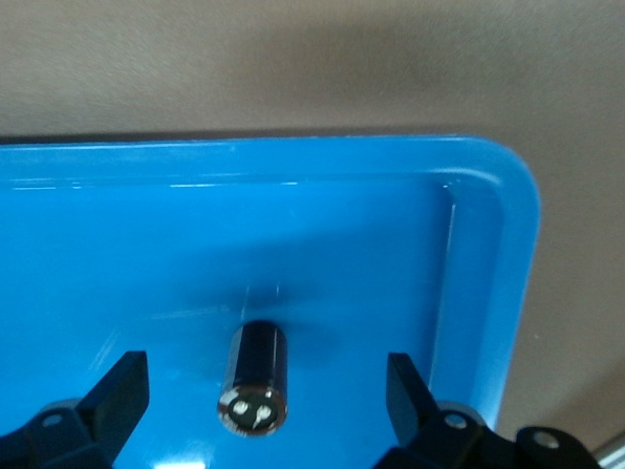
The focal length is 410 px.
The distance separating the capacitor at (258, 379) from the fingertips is 1.3 cm.
